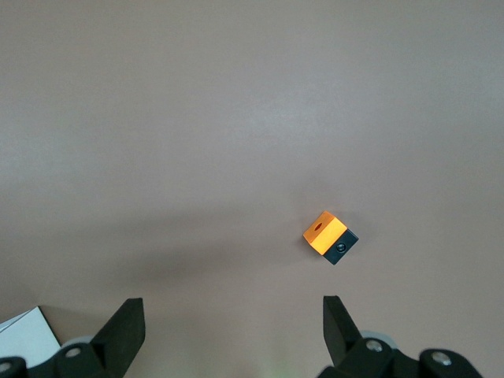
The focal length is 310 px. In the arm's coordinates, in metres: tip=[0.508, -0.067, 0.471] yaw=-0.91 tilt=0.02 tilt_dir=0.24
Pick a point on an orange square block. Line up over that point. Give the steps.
Orange square block: pixel (331, 237)
Spot straight below the gripper: (244, 196)
Error right in the image ~ 0.164 m
Error up in the image ~ -0.073 m
Image right, in the arm's axes = (cos(yaw), sin(yaw)) = (cos(-0.91), sin(-0.91)) = (0.614, -0.790)
Image up, in the arm's axes = (-sin(yaw), cos(yaw)) = (0.790, 0.614)
Move = error right * image right + error up * image up = 0.164 * (0.614, -0.790) + (-0.073) * (0.790, 0.614) = (0.043, -0.174) m
Target = tip + move = (0.508, -0.067) + (0.043, -0.174) = (0.551, -0.241) m
Distance to move = sqrt(0.043**2 + (-0.174)**2) = 0.179 m
Lined up before the move (within 0.02 m)? 0.179 >= 0.02, so no
